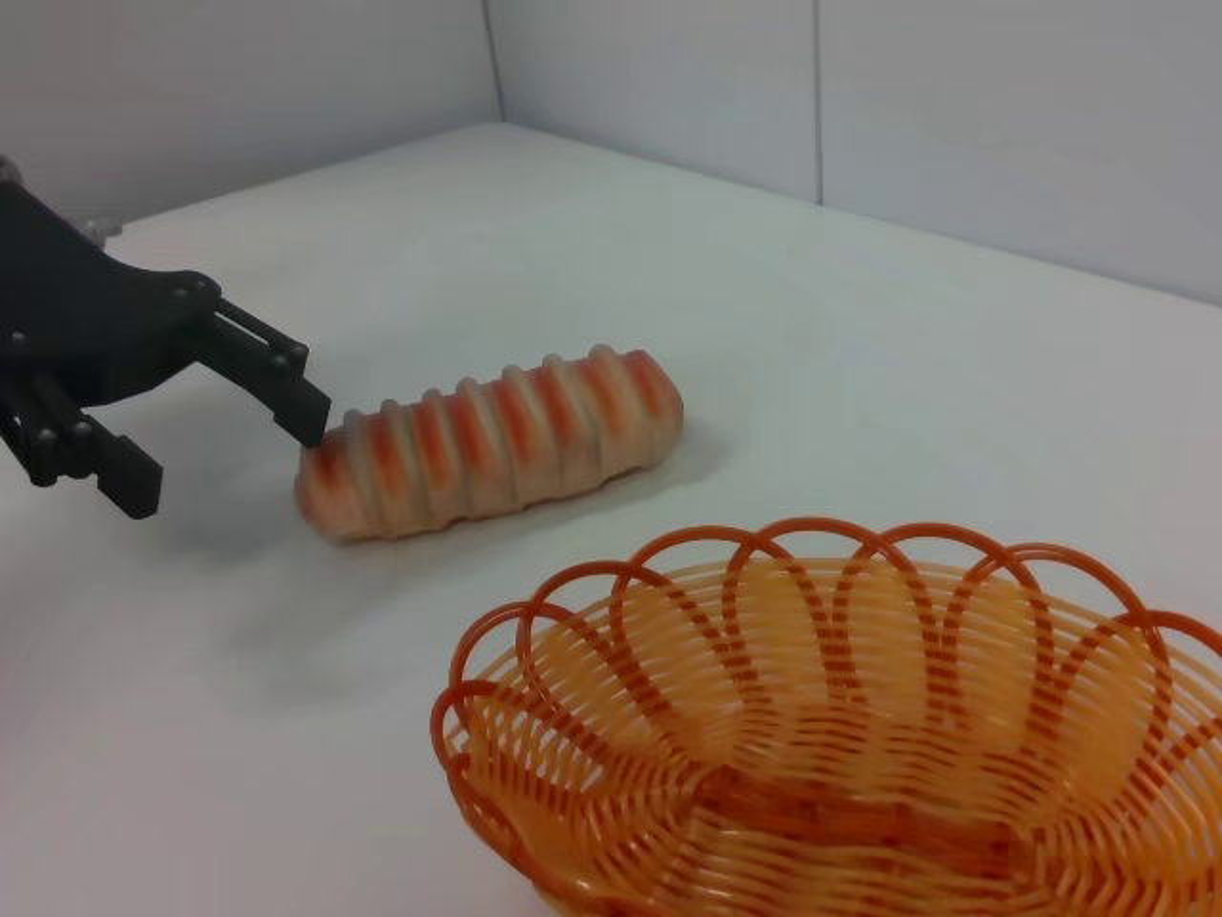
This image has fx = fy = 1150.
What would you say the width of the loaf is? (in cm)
My estimate is 5.4 centimetres.
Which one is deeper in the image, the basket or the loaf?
The loaf is the more distant one.
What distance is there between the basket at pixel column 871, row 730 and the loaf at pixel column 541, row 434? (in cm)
Estimated: 17.3 centimetres.
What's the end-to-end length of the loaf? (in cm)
I'd put the loaf at 14.4 centimetres.
